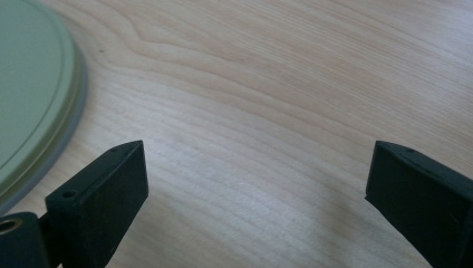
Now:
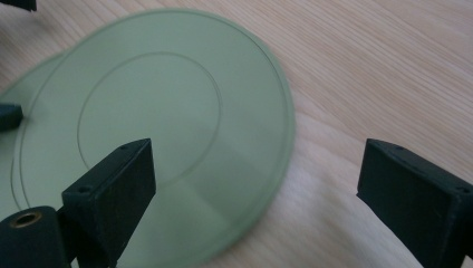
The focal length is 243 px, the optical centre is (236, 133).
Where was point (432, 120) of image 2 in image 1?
[283, 38]
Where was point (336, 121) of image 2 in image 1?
[202, 48]
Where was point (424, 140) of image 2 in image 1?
[278, 53]
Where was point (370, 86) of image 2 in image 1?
[231, 20]
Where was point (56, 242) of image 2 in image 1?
on the gripper
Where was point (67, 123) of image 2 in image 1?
out of view
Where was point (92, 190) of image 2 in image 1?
on the gripper
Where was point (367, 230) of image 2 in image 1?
[235, 128]
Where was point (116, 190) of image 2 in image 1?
on the gripper
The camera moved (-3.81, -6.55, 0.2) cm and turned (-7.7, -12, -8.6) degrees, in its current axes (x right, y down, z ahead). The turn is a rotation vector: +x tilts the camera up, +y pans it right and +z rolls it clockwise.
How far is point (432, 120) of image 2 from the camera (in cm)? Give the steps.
In image 1: (283, 38)
Lens distortion: small
With the camera's turn undone = (283, 38) rotated by (7.7, 12, 8.6) degrees = (363, 3)
Shift in y = 3 − 120 = -117 px
Pixels from centre = 3 − 133 = -130 px
Depth = (focal length × move down − pixels from centre × move ahead) ÷ shift = (243 × (-6.55) − (-130) × 0.2) ÷ (-117) = (-1591.65 − (-26)) ÷ (-117) = -1565.65 ÷ (-117) = 13.4 cm
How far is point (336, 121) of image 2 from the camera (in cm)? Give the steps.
In image 1: (202, 48)
Lens distortion: small
With the camera's turn undone = (202, 48) rotated by (7.7, 12, 8.6) degrees = (269, 9)
Shift in y = 9 − 121 = -112 px
Pixels from centre = 9 − 133 = -124 px
Depth = (focal length × move down − pixels from centre × move ahead) ÷ shift = (243 × (-6.55) − (-124) × 0.2) ÷ (-112) = (-1591.65 − (-24.8)) ÷ (-112) = -1566.85 ÷ (-112) = 14.0 cm
